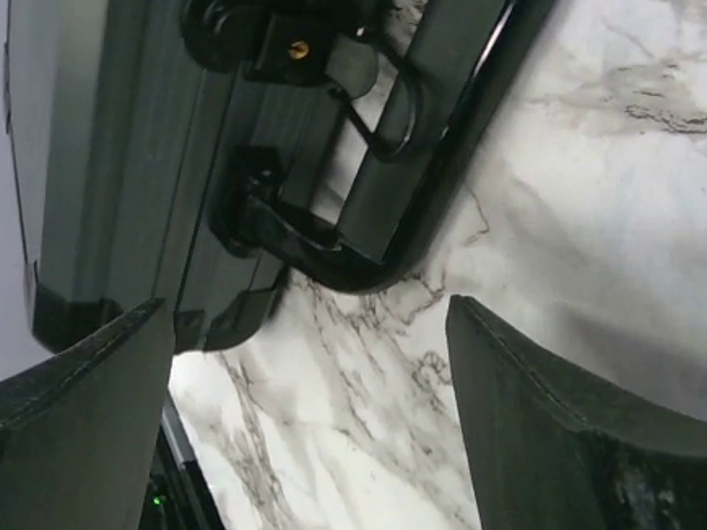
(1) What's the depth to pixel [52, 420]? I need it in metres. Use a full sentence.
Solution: The distance from the camera to pixel [52, 420] is 0.085 m.
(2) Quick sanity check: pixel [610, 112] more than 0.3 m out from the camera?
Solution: no
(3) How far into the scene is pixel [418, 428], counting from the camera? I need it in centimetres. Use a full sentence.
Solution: Pixel [418, 428] is at a depth of 20.9 cm.
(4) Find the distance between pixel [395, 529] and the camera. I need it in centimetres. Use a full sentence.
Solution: The estimated depth of pixel [395, 529] from the camera is 22.4 cm.
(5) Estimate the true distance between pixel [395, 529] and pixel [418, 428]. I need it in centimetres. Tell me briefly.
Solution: Straight-line distance, pixel [395, 529] to pixel [418, 428]: 4.1 cm.
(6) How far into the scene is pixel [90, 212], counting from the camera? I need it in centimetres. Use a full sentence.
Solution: In camera coordinates, pixel [90, 212] has a depth of 20.8 cm.
